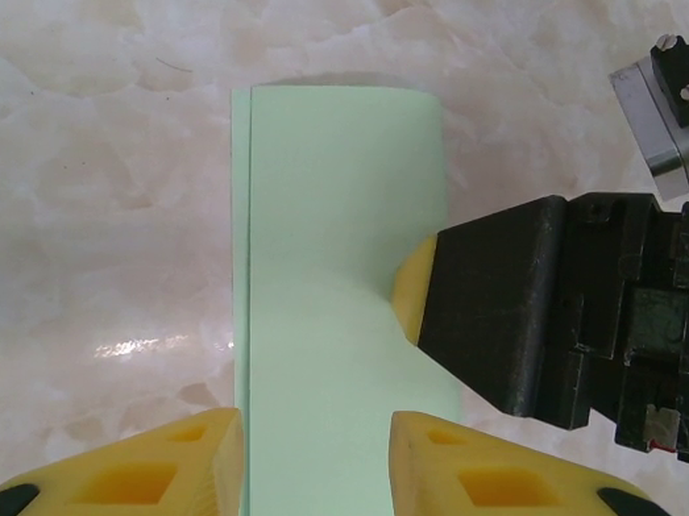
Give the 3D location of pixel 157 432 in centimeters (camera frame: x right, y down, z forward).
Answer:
(-2.9, 2.7, 7.9)

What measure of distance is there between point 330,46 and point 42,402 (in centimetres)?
17.8

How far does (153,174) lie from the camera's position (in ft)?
0.59

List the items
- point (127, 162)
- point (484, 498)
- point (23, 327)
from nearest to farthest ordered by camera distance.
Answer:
point (484, 498), point (23, 327), point (127, 162)

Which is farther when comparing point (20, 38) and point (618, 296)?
point (20, 38)

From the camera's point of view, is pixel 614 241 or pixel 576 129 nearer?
pixel 614 241

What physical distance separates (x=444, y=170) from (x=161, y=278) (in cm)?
14.2

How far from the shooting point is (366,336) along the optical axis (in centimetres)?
21.7

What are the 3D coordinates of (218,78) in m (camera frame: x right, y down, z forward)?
(-0.049, -0.070, 0.197)

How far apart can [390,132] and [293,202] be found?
0.203ft

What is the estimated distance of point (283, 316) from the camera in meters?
0.20

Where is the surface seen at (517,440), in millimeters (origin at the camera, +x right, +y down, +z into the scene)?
(82, 87, 253)

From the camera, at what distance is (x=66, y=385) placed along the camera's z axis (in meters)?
0.16

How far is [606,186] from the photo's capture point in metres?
0.32

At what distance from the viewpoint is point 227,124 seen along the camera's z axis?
19.7 centimetres

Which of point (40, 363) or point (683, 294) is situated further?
point (40, 363)

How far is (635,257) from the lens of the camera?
0.13 meters

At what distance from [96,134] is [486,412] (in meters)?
0.20

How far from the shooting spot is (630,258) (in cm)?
12.8

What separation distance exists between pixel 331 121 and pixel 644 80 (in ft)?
0.38

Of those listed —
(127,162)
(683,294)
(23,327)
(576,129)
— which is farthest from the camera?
(576,129)

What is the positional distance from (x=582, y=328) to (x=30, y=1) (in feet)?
0.65

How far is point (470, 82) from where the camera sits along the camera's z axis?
268 mm
